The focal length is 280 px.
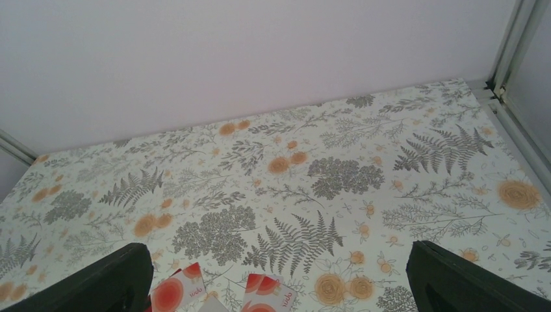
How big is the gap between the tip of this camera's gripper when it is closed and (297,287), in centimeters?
32.4

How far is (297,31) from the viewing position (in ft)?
1.631

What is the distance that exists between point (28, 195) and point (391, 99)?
889mm

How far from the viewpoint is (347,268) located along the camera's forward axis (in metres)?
0.383

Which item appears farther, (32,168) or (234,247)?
(32,168)

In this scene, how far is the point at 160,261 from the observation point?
1.537 feet

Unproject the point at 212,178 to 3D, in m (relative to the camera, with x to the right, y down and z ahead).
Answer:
(-0.129, 0.040, 0.560)

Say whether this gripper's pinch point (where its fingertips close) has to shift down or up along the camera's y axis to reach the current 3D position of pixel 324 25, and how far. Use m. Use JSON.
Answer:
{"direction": "up", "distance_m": 0.267}

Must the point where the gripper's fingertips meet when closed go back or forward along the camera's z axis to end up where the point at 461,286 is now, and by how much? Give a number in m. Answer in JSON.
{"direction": "back", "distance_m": 0.025}

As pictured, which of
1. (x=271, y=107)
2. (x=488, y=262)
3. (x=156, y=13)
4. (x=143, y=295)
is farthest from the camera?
(x=271, y=107)

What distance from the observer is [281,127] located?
59.8cm

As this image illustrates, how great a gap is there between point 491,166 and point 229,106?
50.1 centimetres

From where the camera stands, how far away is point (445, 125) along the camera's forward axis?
489 millimetres

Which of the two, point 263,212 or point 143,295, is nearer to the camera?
point 143,295

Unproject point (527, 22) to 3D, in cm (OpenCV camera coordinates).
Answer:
(40.6, -22.0, 44.9)

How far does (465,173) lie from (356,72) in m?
0.270

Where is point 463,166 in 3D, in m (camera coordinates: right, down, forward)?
(0.292, 0.012, 0.431)

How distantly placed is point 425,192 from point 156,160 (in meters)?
0.554

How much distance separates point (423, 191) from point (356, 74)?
0.266m

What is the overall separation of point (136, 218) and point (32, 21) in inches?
15.90

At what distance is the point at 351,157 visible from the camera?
1.638ft

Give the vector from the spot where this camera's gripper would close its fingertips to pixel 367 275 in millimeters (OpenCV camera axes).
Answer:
(119, 122, 275)

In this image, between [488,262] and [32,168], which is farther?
[32,168]

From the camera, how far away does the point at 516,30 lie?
0.462 m

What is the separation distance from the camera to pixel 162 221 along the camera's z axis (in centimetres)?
52.3

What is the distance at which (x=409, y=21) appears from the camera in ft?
1.559

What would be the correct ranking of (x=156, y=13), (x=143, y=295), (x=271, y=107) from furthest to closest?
(x=271, y=107) → (x=156, y=13) → (x=143, y=295)
